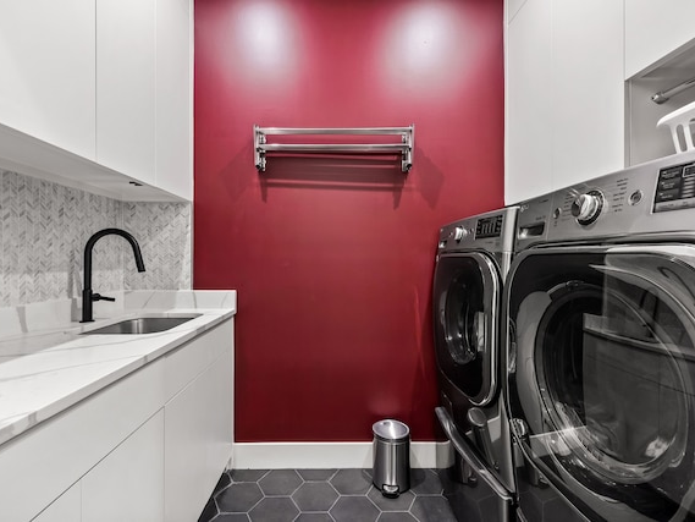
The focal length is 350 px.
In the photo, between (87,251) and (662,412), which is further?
(87,251)

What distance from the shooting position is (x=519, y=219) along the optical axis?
3.72ft

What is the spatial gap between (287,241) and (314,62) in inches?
38.4

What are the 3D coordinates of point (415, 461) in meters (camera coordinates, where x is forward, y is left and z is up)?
(1.92, -0.36, -1.08)

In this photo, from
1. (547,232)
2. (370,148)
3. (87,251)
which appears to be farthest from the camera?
(370,148)

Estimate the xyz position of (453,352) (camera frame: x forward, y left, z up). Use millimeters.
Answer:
(1584, -467, -405)

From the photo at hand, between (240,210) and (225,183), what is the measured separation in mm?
165

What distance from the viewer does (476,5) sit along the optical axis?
1.96 meters

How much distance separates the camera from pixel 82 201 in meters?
1.52

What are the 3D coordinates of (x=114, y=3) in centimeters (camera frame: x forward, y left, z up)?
(111, 75, 83)

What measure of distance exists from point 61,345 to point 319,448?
4.37 ft

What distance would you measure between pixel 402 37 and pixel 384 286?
1.35 m

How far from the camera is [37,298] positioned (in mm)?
1273

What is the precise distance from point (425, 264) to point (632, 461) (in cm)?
127

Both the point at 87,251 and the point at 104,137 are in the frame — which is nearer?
the point at 104,137

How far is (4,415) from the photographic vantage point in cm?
57

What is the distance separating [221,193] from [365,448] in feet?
5.15

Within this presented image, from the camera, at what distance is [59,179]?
1.33 metres

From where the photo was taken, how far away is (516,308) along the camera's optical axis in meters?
1.07

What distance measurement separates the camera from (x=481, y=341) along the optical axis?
1.30m

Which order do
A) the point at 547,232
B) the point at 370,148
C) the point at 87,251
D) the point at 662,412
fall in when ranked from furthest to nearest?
the point at 370,148
the point at 87,251
the point at 547,232
the point at 662,412

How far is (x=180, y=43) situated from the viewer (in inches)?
65.5
